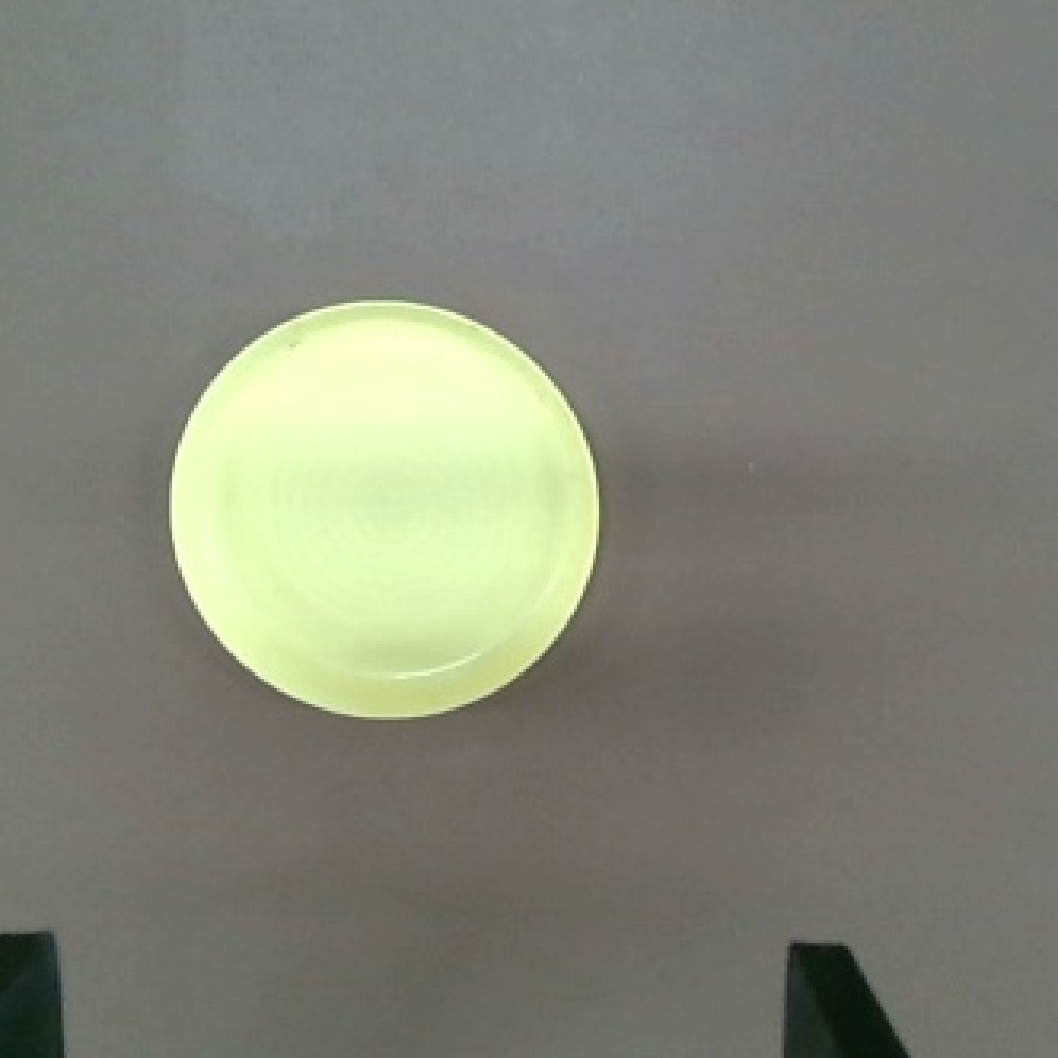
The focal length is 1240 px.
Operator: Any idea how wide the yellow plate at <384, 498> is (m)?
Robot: 0.187m or so.
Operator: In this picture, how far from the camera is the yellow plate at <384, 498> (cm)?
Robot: Somewhere near 55.0cm.
